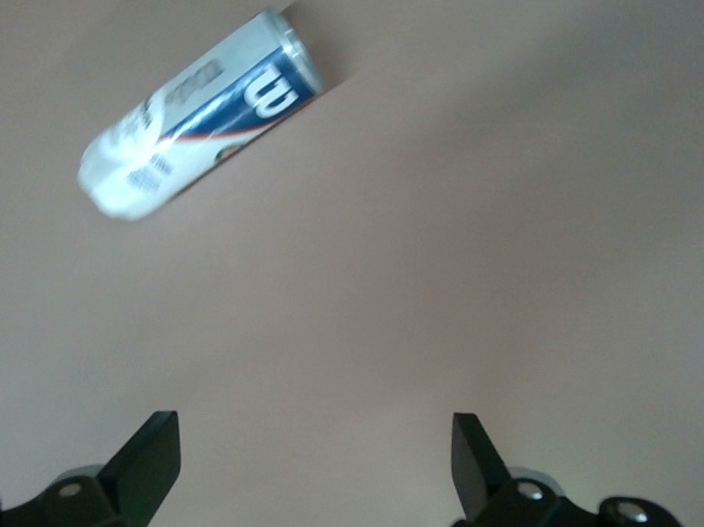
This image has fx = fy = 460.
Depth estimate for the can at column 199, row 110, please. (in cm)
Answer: 34.9cm
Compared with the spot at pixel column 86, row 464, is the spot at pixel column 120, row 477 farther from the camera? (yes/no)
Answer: No
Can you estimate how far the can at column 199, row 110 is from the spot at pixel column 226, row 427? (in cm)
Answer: 37.1cm
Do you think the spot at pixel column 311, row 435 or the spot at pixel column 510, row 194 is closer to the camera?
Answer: The spot at pixel column 510, row 194
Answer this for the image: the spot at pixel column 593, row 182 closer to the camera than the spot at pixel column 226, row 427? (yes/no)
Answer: Yes
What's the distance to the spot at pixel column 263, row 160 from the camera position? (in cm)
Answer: 43.6cm
